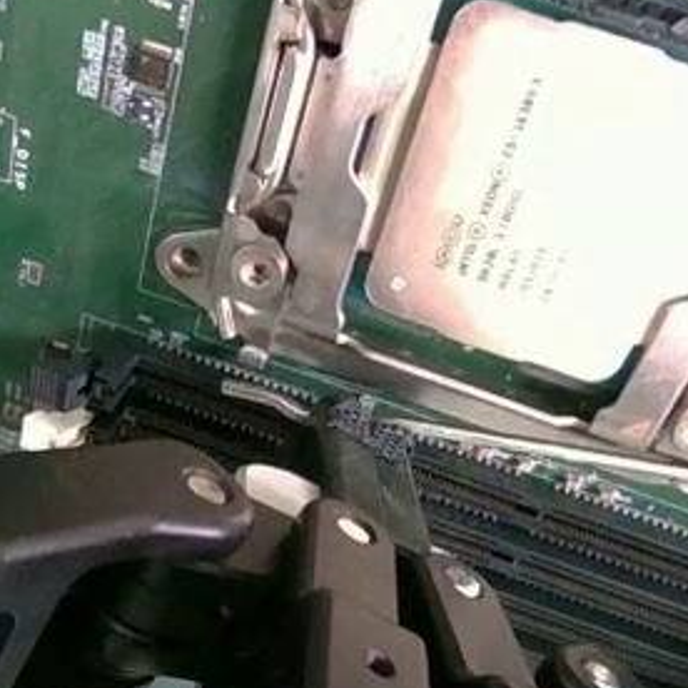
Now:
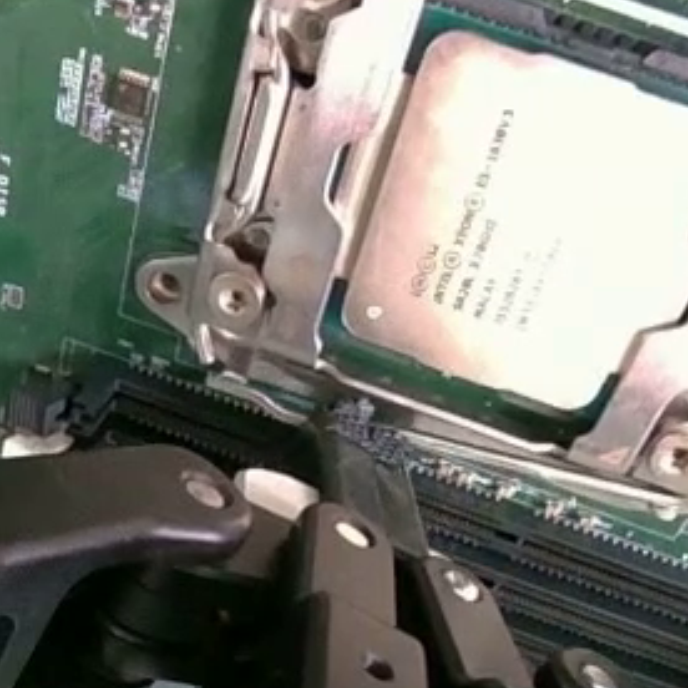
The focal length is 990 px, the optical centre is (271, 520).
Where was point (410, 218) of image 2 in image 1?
[434, 189]
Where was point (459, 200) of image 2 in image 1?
[485, 170]
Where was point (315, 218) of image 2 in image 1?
[339, 189]
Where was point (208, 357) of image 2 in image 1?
[228, 332]
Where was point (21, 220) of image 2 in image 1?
[40, 195]
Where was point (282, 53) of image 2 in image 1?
[308, 22]
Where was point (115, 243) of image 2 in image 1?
[135, 217]
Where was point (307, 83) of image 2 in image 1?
[333, 53]
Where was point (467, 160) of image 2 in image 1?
[493, 130]
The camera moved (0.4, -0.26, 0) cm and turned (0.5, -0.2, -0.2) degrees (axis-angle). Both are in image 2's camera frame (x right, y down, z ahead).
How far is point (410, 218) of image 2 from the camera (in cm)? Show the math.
Same point in image 1: (434, 189)
Lens distortion: small
Without the rotation = (434, 189) rotated by (-0.5, 0.2, 0.2) degrees = (438, 199)
Shift in x = 438 - 410 = 28 px
Pixels from centre = 438 - 271 = 167 px
Depth = (focal length × move right - pixels from centre × move ahead) / shift = (990 × 0.4 - 167 × 0) / 28 = (396 - 0) / 28 = 396 / 28 = 14.1 cm
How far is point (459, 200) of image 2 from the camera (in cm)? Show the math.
Same point in image 1: (485, 170)
Lens distortion: small
Without the rotation = (485, 170) rotated by (-0.5, 0.2, 0.2) degrees = (489, 180)
Shift in x = 489 - 459 = 30 px
Pixels from centre = 489 - 271 = 218 px
Depth = (focal length × move right - pixels from centre × move ahead) / shift = (990 × 0.4 - 218 × 0) / 30 = (396 - 0) / 30 = 396 / 30 = 13.2 cm
